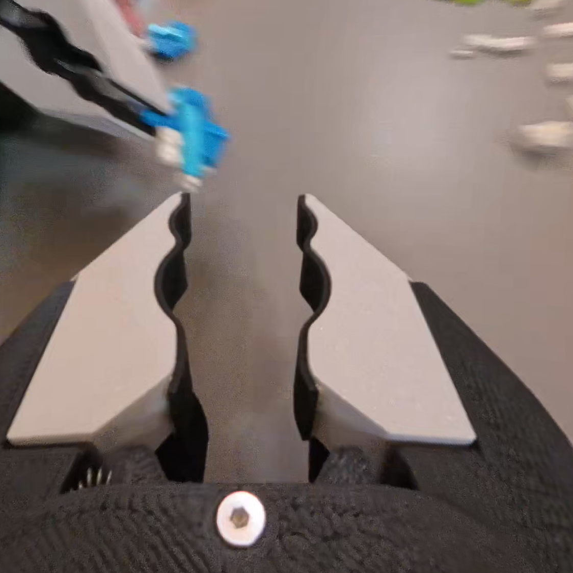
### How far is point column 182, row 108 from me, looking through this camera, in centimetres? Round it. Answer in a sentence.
The depth of point column 182, row 108 is 17 centimetres.

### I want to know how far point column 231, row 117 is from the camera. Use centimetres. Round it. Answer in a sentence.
The depth of point column 231, row 117 is 27 centimetres.

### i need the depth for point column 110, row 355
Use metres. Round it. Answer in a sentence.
The depth of point column 110, row 355 is 0.08 metres.

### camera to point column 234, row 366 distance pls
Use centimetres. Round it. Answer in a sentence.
The range from the camera to point column 234, row 366 is 19 centimetres.

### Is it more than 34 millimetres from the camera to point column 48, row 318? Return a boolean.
True

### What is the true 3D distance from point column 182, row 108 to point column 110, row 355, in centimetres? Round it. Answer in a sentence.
The vector from point column 182, row 108 to point column 110, row 355 has a length of 14 centimetres.

